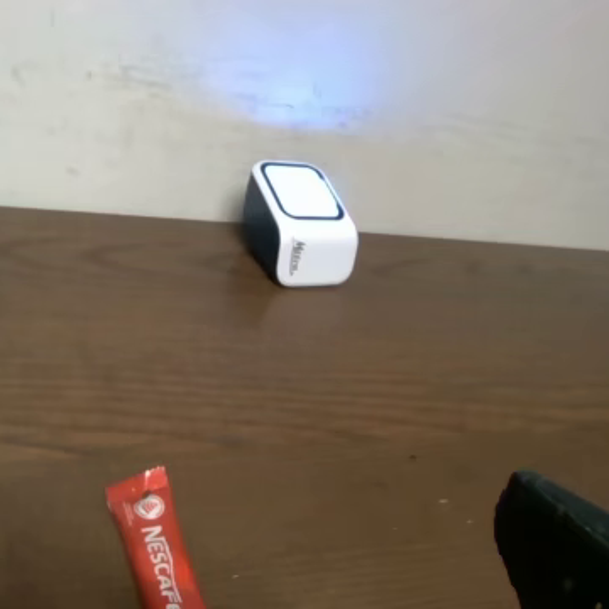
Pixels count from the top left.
Input: How far does the long red foil snack wrapper at column 137, row 498 sit to either side of the jaws in centimeters?
Output: left 4.8
Input: Report the distance the long red foil snack wrapper at column 137, row 498 lies ahead of the fingertips along the gripper's heading. [centimeters] Leave out the unit.
Output: 14.2
